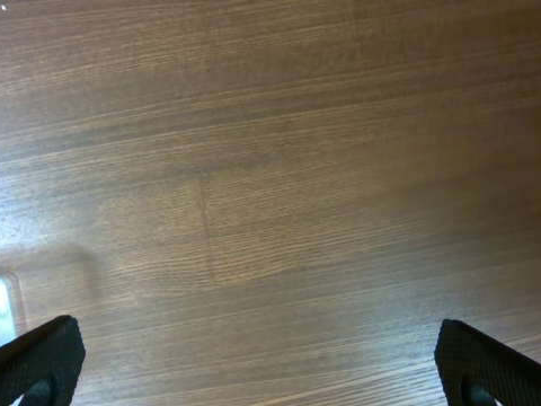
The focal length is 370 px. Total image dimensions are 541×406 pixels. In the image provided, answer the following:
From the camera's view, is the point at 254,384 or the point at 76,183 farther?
the point at 254,384

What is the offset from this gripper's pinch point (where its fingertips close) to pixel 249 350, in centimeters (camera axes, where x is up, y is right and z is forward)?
(-10.4, -1.7, 24.9)

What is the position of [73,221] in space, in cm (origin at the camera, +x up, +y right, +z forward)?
(-1.7, -17.7, 32.2)

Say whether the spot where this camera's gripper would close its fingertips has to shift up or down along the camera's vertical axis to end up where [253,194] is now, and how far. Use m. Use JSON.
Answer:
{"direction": "up", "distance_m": 0.042}

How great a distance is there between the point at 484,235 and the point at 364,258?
12.0cm

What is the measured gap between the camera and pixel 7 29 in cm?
30.7

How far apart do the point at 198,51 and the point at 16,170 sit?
0.636 feet

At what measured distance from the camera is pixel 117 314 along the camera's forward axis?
1.085 feet

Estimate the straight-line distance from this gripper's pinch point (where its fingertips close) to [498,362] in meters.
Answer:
0.05

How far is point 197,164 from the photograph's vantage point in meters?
0.33

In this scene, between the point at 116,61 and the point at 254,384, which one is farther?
the point at 254,384

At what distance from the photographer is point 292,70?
33.1 cm

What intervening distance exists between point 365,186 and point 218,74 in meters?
0.17

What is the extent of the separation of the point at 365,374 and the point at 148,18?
38.7 centimetres

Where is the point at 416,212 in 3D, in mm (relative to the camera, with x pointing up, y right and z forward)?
(-9, 138, 349)

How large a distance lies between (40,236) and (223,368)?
207 mm

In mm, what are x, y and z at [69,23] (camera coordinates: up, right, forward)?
(157, -176, 312)

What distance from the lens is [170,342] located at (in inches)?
13.25

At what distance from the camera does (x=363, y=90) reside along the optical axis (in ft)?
1.11

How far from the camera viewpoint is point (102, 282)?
1.075 ft

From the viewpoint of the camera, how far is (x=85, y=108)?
1.040 ft

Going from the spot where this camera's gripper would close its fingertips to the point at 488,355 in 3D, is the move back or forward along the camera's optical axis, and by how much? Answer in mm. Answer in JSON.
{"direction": "back", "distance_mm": 19}

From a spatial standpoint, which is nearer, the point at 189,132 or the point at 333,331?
the point at 189,132

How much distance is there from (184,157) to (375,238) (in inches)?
7.60

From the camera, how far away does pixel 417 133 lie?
0.34 meters
